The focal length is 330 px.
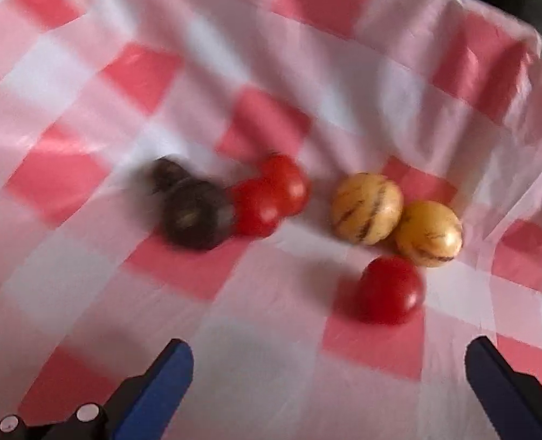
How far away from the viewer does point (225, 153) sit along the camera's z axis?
0.233 metres

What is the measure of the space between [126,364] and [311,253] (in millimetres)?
122

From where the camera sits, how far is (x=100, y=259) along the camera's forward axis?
0.166m

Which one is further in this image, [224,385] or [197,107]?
[197,107]

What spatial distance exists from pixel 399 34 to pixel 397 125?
59 mm

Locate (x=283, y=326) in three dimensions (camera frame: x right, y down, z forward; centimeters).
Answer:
(0.5, 5.2, 15.6)

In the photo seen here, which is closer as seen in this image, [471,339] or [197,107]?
[471,339]

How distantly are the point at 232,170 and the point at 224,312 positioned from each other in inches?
4.24

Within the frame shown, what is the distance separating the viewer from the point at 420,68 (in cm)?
16.8

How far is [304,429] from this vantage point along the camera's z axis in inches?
4.60

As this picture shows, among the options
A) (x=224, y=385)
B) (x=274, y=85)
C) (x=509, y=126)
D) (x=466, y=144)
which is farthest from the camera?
(x=274, y=85)

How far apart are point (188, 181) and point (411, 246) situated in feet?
0.447

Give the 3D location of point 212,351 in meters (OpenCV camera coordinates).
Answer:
(-0.028, 0.058, 0.140)

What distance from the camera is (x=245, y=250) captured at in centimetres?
19.1

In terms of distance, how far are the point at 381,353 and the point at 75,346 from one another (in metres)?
0.150

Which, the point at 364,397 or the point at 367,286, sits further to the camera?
the point at 367,286

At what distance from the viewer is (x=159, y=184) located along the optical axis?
0.629ft

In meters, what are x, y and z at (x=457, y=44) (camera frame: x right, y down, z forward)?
(0.101, -0.105, 0.150)

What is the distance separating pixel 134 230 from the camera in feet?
0.612

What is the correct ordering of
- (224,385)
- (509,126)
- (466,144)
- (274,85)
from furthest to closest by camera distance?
(274,85), (466,144), (509,126), (224,385)

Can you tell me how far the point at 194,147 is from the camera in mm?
234

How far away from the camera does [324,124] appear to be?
0.212 meters

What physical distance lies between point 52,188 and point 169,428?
15.9cm
